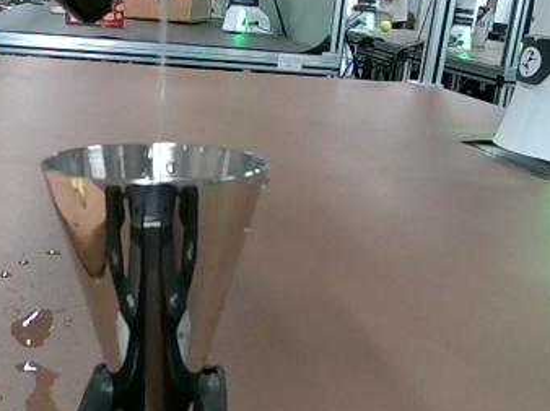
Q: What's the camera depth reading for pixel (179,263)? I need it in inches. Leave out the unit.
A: 4.6
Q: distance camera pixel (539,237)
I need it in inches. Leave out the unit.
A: 21.5
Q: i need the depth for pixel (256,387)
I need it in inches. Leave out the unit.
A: 11.6
